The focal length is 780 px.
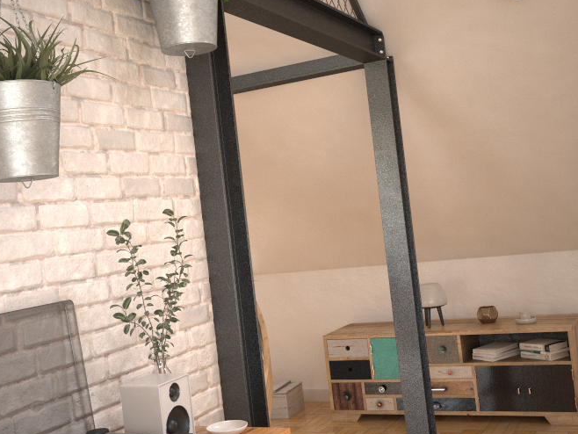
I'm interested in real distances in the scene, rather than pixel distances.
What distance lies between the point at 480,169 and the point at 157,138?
10.1ft

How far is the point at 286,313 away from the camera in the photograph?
6595 mm

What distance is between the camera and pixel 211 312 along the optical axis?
2.65m

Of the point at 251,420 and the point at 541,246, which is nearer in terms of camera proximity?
the point at 251,420

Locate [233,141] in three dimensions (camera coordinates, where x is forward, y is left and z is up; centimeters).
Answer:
(274, 20, 27)

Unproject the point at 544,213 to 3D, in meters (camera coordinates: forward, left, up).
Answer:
(5.30, -1.73, 0.03)

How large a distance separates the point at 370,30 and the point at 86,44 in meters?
2.30

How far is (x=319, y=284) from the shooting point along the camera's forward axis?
21.2ft

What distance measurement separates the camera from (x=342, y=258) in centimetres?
624

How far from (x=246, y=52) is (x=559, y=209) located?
2.35 m

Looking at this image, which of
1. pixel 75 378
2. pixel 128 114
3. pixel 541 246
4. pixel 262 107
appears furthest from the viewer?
pixel 541 246

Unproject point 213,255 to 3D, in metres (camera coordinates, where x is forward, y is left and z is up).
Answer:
(2.65, 0.26, -0.13)

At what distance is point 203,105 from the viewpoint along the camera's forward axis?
2639 millimetres

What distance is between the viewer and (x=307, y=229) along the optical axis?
19.7 feet

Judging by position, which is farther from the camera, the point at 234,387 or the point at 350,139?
the point at 350,139

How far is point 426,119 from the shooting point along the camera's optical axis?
4.81m

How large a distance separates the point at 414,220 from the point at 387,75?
5.23 ft

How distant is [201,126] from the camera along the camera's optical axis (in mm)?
2646

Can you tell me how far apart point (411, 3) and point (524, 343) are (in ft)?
8.13

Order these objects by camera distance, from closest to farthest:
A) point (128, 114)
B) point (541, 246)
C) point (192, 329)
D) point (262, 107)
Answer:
point (128, 114) → point (192, 329) → point (262, 107) → point (541, 246)

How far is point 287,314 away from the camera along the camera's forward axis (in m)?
6.59

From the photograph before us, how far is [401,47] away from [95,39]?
2.49 metres

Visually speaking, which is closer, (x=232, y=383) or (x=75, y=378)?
(x=75, y=378)
